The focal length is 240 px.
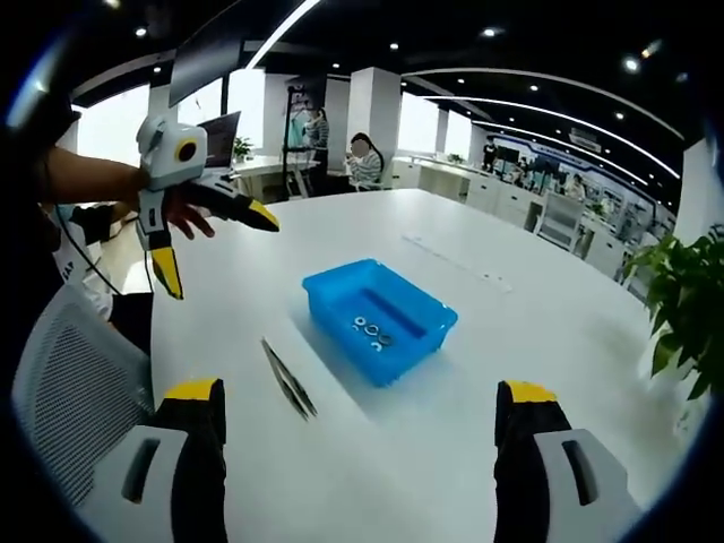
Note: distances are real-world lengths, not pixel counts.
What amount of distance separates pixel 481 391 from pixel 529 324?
0.191m

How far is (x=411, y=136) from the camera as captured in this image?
15.153 feet

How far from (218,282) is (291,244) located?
0.190 metres

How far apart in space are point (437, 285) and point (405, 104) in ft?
17.508

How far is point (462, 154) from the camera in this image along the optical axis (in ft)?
17.699

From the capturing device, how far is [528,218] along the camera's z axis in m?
1.985

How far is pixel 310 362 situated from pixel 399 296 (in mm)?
153

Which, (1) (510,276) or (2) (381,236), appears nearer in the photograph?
(1) (510,276)

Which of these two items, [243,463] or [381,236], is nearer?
[243,463]

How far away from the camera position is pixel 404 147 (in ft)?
15.273

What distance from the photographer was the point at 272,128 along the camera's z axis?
3423mm

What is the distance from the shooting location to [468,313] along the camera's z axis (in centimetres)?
35.5

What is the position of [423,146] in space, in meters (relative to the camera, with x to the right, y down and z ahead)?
(1.423, -3.078, 4.941)

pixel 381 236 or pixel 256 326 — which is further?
pixel 381 236

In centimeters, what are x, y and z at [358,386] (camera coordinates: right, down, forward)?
(-0.6, 11.7, 23.6)

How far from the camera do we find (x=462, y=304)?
0.374 metres

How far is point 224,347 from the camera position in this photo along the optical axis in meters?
0.255

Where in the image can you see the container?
(341, 311)
